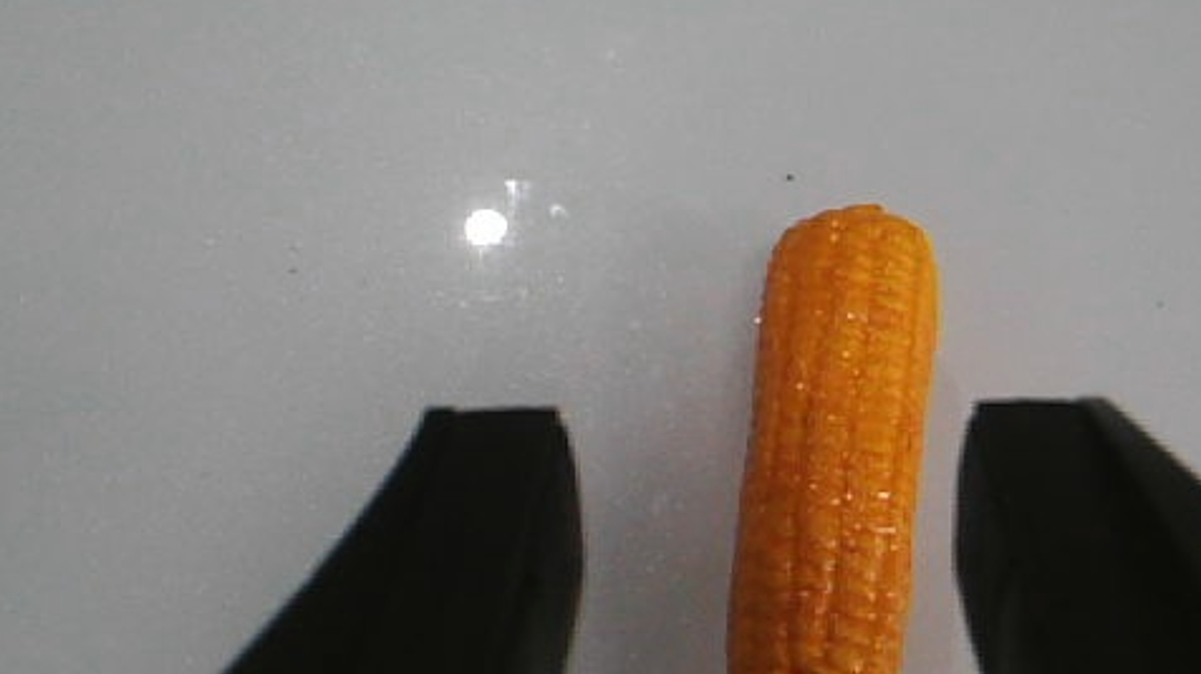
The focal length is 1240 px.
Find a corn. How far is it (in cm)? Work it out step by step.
Location: (851, 291)
Edges: (743, 492), (912, 509)
Size in pixels = √((912 - 743)² + (509 - 492)²) = 170 px
Physical size ≈ 3.7 cm
Depth = focal length · physical size / size in pixels = 1240 · 3.7 / 170 = 27.0 cm
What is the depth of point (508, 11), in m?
0.399
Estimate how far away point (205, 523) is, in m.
0.303
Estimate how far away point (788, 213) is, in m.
0.359
